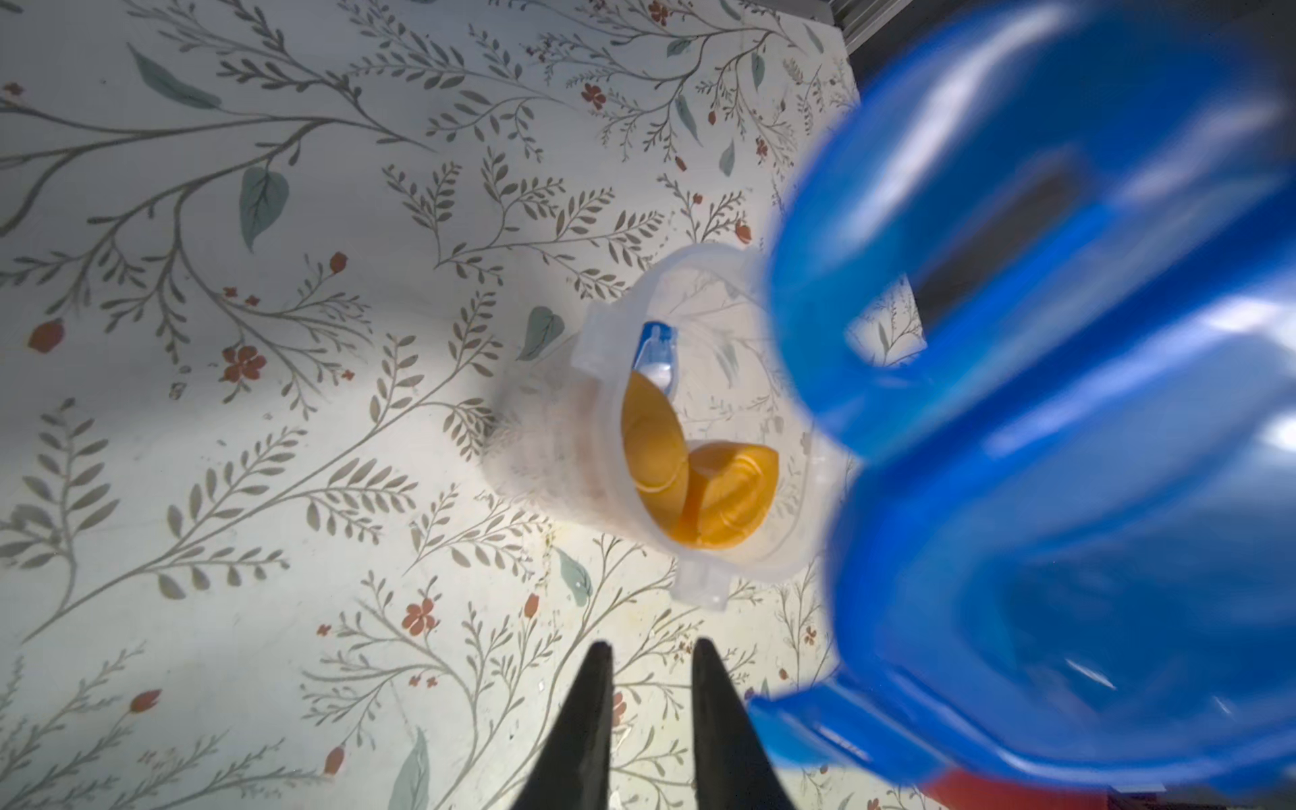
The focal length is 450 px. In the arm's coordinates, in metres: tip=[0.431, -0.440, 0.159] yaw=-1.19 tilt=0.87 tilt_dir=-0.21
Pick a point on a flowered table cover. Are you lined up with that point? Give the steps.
Flowered table cover: pixel (246, 491)
Where the gripper would land if lowered straight down: (483, 583)
Gap right in the image ~ -0.087 m
Gap up in the image ~ 0.036 m
Image right, in the arm's axes = (cos(yaw), sin(yaw)) = (cos(-1.19), sin(-1.19)) = (0.372, -0.928)
Image up, in the arm's axes = (-sin(yaw), cos(yaw)) = (0.928, 0.372)
Move = gap right * image right + gap up * image up = -0.087 * (0.372, -0.928) + 0.036 * (0.928, 0.372) = (0.001, 0.094) m
New position = tip + move = (0.431, -0.440) + (0.001, 0.094) = (0.432, -0.346) m
Length of the move = sqrt(0.001**2 + 0.094**2) = 0.094 m
Lined up (within 0.02 m)? 0.094 >= 0.02, so no
